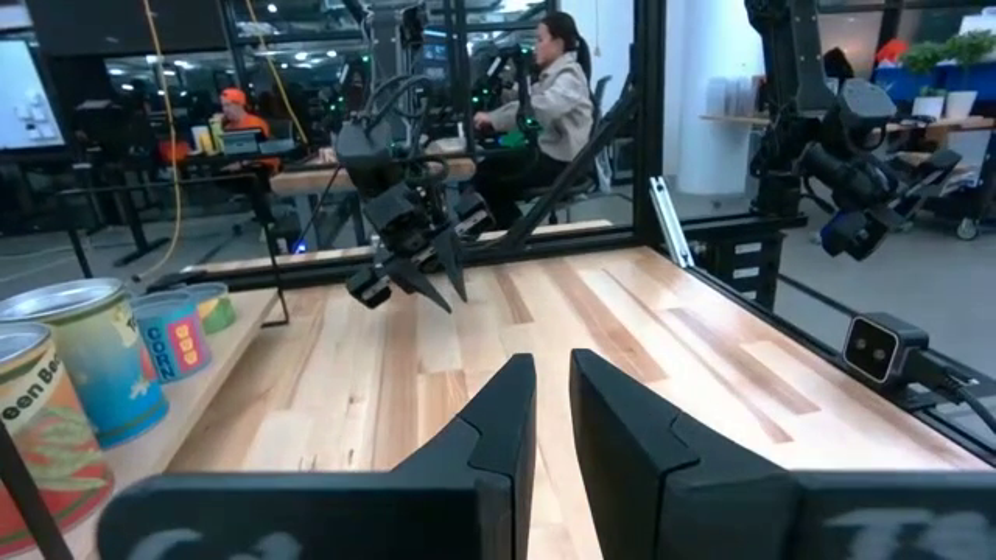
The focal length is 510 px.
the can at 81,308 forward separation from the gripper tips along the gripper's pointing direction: 18.5 centimetres
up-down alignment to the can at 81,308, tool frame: 6.3 centimetres down
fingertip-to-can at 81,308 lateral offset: 26.9 centimetres to the left
